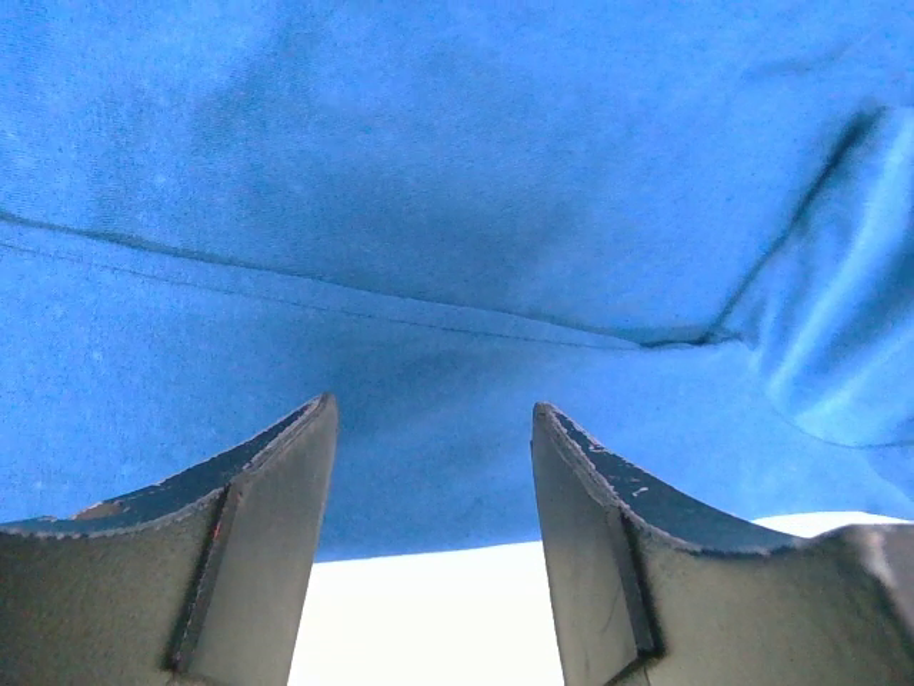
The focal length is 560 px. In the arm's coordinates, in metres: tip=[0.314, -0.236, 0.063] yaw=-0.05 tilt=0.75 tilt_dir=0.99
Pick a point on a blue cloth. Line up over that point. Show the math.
Blue cloth: at (449, 215)
Spot straight below the gripper: (376, 364)
Error right in the picture ≈ 0.027 m
Error up in the picture ≈ 0.049 m
Picture right, in the arm's axes = (cos(yaw), sin(yaw)) = (cos(-0.05), sin(-0.05)) = (0.999, -0.050)
Picture up, in the arm's axes = (-sin(yaw), cos(yaw)) = (0.050, 0.999)
Move = error right × picture right + error up × picture up = 0.027 × (0.999, -0.050) + 0.049 × (0.050, 0.999) = (0.029, 0.048) m
Target = tip + move = (0.314, -0.236) + (0.029, 0.048) = (0.343, -0.188) m
Length of the move = √(0.029² + 0.048²) = 0.056 m
Lined up already (within 0.02 m)? 0.056 ≥ 0.02, so no
